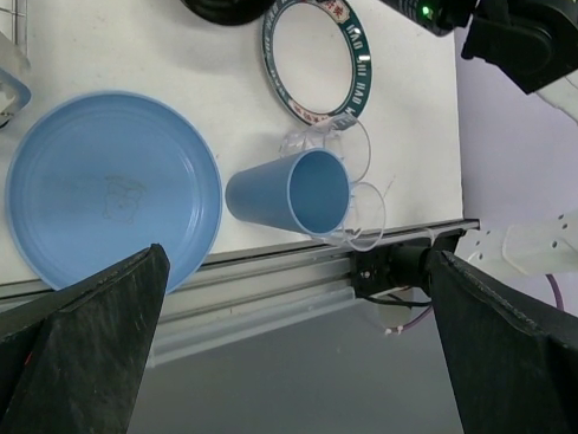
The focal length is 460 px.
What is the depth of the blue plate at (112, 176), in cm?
42.1
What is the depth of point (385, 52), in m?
0.745
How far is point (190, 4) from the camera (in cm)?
40.8
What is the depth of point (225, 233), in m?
0.532
